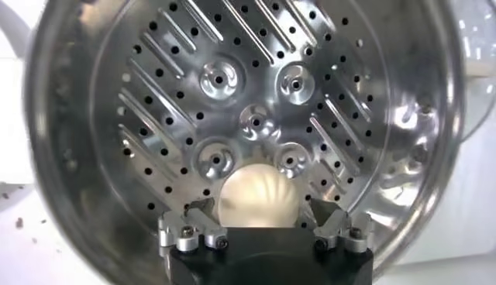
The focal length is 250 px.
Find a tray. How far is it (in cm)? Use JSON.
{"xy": [248, 78], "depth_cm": 24.0}
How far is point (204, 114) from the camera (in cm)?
23.9
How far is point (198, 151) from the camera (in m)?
0.243
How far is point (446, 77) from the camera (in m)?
0.201
